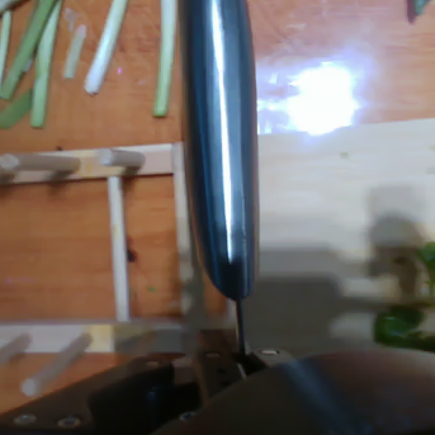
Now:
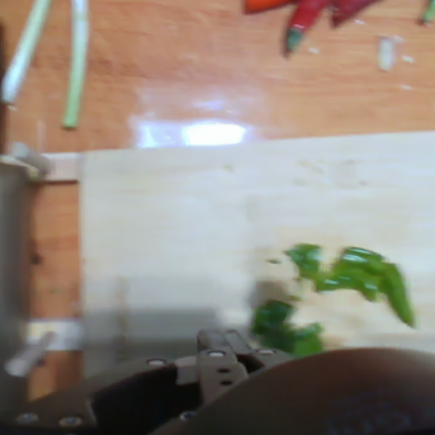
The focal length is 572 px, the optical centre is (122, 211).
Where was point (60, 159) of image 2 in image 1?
[152, 151]
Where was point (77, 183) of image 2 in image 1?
[173, 175]
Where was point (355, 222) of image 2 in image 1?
out of view
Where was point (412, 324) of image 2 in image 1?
out of view
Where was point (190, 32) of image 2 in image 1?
out of view
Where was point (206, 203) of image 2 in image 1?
[316, 196]
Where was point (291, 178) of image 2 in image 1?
[419, 164]
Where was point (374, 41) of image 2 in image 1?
out of view
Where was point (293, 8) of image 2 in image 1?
out of view
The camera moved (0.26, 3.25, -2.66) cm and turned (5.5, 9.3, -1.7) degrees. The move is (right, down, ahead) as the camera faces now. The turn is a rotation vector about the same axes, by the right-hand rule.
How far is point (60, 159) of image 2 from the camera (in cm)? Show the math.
Match in image 1: (152, 151)
Lens distortion: small
With the camera's turn undone = (152, 151) rotated by (-5.5, -9.3, 1.7) degrees = (60, 206)
Disparity in y = 206 - 159 = 47 px
Pixels from centre = 206 - 211 = -5 px
Depth = (focal length * move down - pixels from centre * move ahead) / disparity = (572 * 3.25 - (-5) * (-2.66)) / 47 = (1859 - 13.3) / 47 = 1845.7 / 47 = 39.3 cm
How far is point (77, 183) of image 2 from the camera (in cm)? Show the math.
Match in image 1: (173, 175)
Lens distortion: small
With the camera's turn undone = (173, 175) rotated by (-5.5, -9.3, 1.7) degrees = (80, 230)
Disparity in y = 230 - 183 = 47 px
Pixels from centre = 230 - 211 = 19 px
Depth = (focal length * move down - pixels from centre * move ahead) / disparity = (572 * 3.25 - 19 * (-2.66)) / 47 = (1859 - (-50.54)) / 47 = 1909.54 / 47 = 40.6 cm
